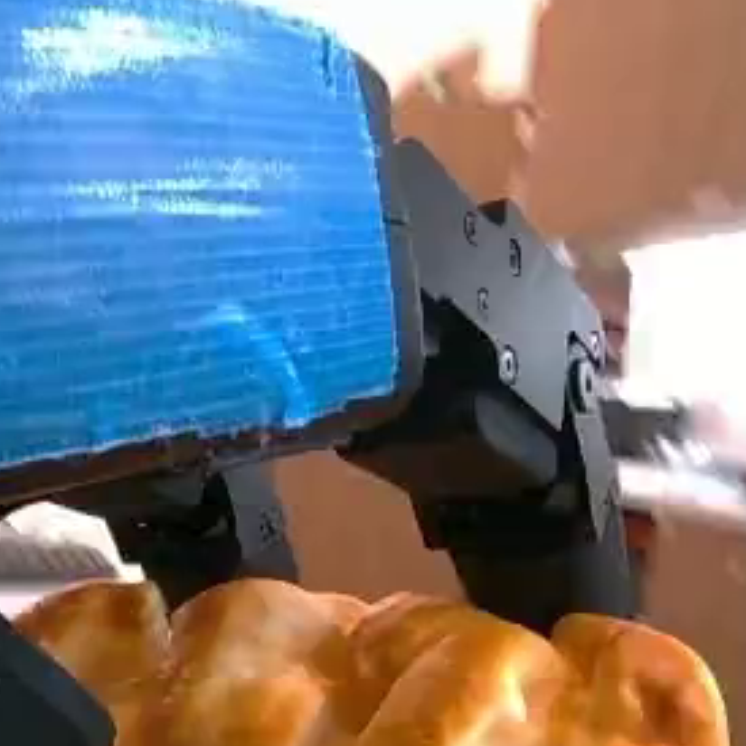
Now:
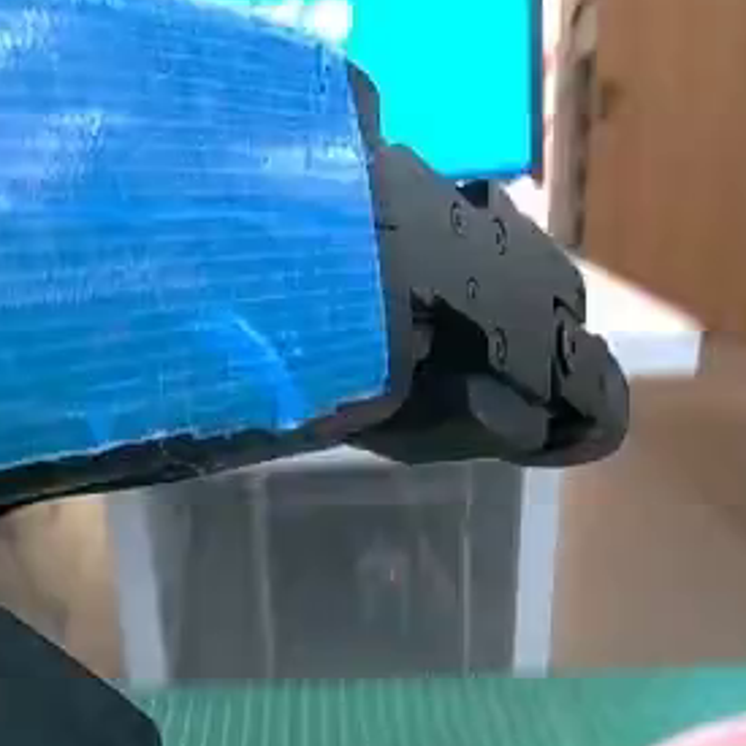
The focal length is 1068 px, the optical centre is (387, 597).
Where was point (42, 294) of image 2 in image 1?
on the gripper
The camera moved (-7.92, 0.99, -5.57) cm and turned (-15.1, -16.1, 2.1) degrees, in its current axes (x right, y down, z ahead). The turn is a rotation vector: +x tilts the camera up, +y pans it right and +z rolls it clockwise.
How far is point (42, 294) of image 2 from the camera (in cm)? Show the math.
Same point in image 1: it moves with the camera, so can't triangulate
Depth by eye ~ 6.3 cm
